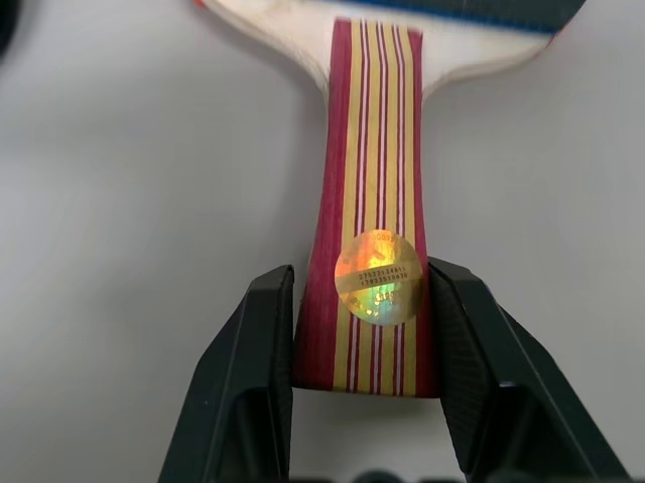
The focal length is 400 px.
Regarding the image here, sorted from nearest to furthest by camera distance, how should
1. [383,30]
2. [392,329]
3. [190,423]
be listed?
1. [190,423]
2. [392,329]
3. [383,30]

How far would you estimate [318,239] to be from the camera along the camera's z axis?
8.8 cm

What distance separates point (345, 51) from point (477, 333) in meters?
0.077

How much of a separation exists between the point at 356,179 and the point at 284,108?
0.059m

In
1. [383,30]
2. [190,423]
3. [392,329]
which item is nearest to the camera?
[190,423]

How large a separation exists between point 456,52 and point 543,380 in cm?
9.6

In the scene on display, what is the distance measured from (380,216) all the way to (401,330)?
2.5 centimetres

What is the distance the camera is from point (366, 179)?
9.0 centimetres

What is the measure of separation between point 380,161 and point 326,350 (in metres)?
0.044

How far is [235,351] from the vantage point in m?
0.065

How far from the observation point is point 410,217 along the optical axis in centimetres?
8.9

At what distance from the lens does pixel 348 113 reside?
0.096 metres

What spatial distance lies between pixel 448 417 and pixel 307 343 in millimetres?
30

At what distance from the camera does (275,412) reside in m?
0.063

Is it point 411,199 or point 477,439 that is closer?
point 477,439

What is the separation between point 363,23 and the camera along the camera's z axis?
0.109 metres

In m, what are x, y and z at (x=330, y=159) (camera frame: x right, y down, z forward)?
(0.003, -0.019, 0.093)

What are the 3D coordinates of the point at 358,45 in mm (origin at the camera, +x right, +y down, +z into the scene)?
(11, -52, 104)

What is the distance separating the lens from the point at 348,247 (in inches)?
3.34

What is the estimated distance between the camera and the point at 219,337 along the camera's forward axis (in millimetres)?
68

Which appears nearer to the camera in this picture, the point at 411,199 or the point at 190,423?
the point at 190,423

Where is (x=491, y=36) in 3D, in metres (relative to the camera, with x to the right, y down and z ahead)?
(0.054, -0.063, 0.121)

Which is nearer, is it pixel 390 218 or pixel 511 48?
pixel 390 218
